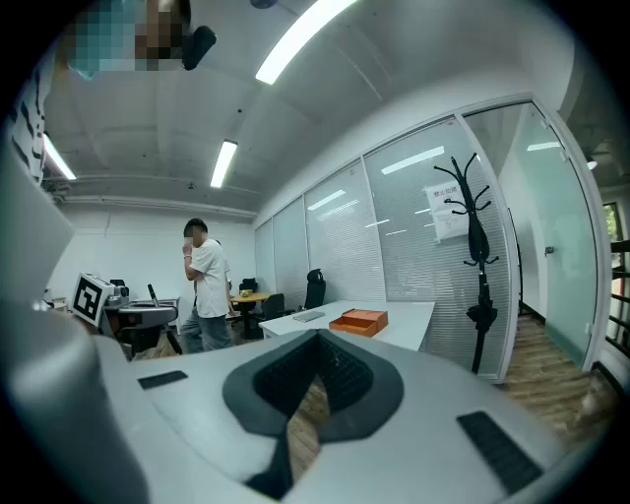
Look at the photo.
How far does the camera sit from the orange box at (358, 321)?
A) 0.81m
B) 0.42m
A) 0.81m
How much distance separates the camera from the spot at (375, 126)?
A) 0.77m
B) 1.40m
B) 1.40m
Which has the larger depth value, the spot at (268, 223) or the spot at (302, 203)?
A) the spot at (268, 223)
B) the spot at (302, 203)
A) the spot at (268, 223)
